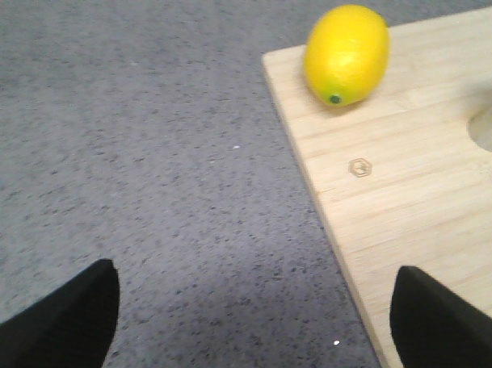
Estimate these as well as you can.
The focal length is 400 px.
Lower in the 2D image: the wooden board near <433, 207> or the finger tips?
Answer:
the finger tips
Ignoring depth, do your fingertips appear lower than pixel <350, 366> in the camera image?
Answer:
no
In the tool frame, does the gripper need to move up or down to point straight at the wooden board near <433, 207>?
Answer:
down
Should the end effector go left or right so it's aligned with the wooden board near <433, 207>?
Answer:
right
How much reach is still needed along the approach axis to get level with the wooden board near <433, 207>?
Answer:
6.6 inches
